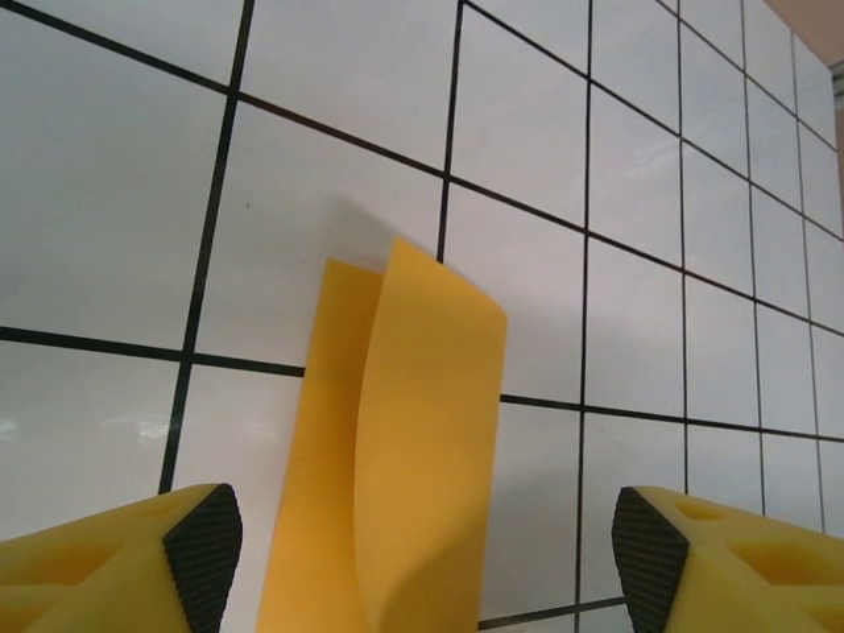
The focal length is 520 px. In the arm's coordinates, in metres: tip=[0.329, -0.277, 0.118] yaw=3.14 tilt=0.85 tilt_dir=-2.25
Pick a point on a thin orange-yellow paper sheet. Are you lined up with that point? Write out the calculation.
Thin orange-yellow paper sheet: at (379, 540)
Where the gripper would land if it went straight down: (245, 459)
Offset right in the image ≈ 0.053 m
Offset up in the image ≈ -0.033 m
Image right, in the arm's axes = (cos(yaw), sin(yaw)) = (cos(3.14), sin(3.14)) = (-1.000, 0.002)
Image up, in the arm's axes = (-sin(yaw), cos(yaw)) = (-0.002, -1.000)
Move = offset right × image right + offset up × image up = 0.053 × (-1.000, 0.002) + (-0.033) × (-0.002, -1.000) = (-0.053, 0.033) m
New position = tip + move = (0.329, -0.277) + (-0.053, 0.033) = (0.276, -0.244) m
Distance to move = √((-0.053)² + 0.033²) = 0.062 m
Lined up (within 0.02 m)? 0.062 ≥ 0.02, so no
